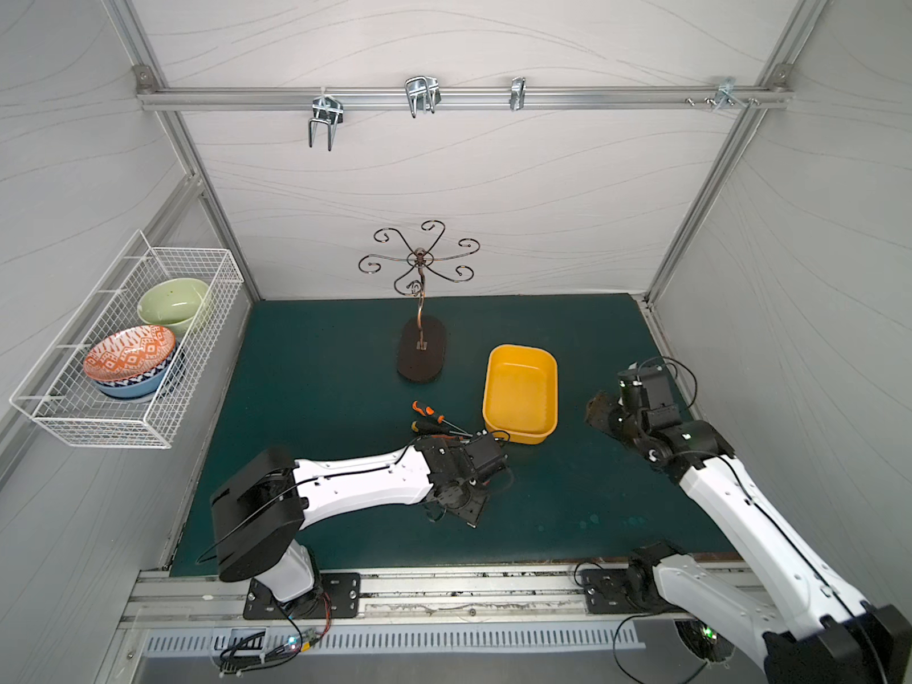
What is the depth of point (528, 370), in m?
1.06
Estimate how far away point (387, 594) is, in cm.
76.4
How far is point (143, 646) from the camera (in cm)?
70.7
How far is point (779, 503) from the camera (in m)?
0.82
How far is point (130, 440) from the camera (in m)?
0.60
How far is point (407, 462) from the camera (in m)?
0.55
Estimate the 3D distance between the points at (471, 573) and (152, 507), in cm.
63.0
